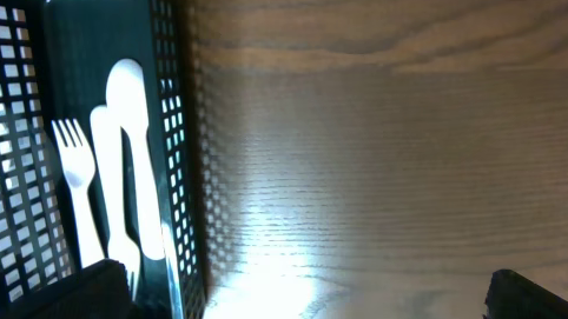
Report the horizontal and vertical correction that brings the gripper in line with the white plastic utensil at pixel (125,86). 133 mm to the left, then 1 mm up
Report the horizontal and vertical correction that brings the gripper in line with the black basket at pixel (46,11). 187 mm to the left, then 52 mm up
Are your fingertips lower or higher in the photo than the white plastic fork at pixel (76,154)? lower
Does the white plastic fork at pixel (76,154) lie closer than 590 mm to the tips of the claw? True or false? true
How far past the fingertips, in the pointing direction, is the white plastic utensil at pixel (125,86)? 203 mm
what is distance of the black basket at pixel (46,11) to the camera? 273 mm
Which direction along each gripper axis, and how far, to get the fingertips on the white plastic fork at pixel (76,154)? 177 mm to the left, then 50 mm down, then 193 mm forward
